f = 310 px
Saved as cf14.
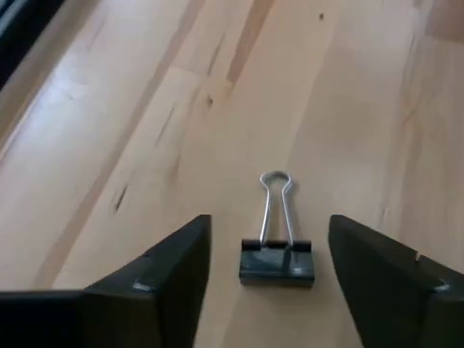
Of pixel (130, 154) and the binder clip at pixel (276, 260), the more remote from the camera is pixel (130, 154).
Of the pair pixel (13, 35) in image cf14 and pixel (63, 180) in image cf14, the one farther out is pixel (13, 35) in image cf14.
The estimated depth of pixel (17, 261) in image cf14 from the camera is 0.17 meters.
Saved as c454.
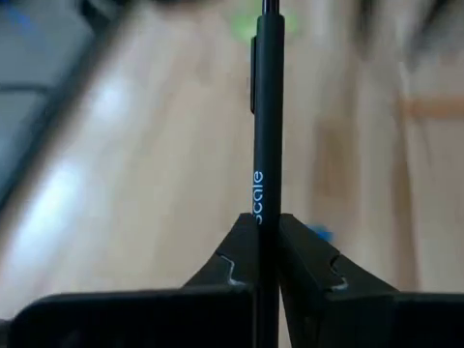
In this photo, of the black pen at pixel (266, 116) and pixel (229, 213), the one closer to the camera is the black pen at pixel (266, 116).
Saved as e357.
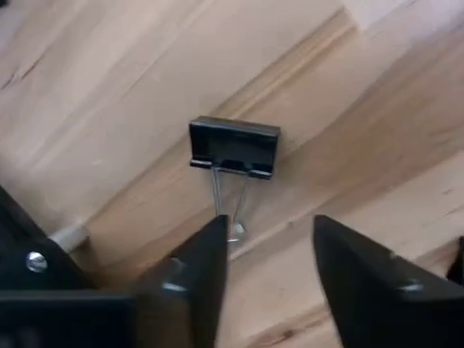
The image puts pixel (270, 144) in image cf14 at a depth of 0.17 meters.
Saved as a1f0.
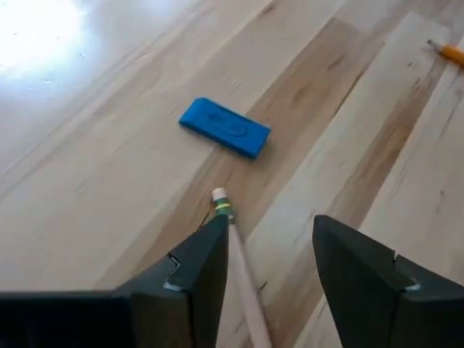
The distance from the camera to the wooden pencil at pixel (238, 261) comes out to 0.16 meters.
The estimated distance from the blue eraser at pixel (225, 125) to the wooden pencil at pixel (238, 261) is 0.08 meters.
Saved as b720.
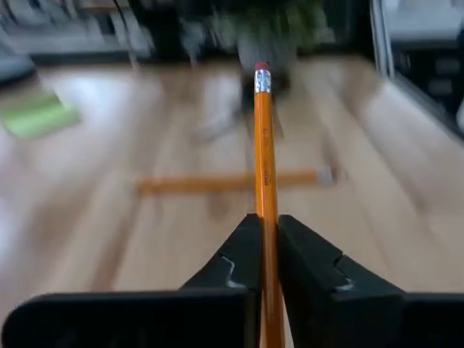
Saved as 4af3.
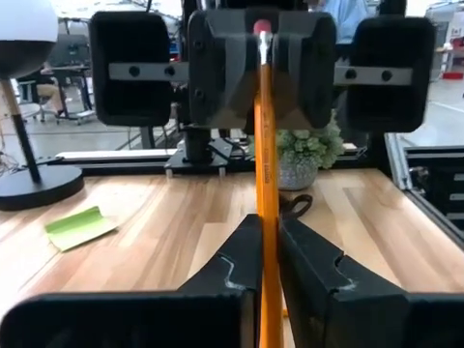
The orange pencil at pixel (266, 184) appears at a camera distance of 0.11 meters.
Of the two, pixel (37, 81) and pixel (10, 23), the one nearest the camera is pixel (10, 23).
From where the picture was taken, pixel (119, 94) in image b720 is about 0.48 meters away.
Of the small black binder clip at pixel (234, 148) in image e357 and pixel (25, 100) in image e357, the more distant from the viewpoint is pixel (25, 100) in image e357.
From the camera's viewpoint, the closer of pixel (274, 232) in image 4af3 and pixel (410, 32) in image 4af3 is pixel (274, 232) in image 4af3.
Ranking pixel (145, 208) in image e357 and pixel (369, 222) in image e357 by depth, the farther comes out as pixel (145, 208) in image e357.
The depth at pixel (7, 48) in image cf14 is 0.21 meters.
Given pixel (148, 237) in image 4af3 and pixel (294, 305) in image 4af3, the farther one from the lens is pixel (148, 237) in image 4af3.
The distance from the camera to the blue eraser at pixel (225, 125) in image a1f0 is 0.18 meters.
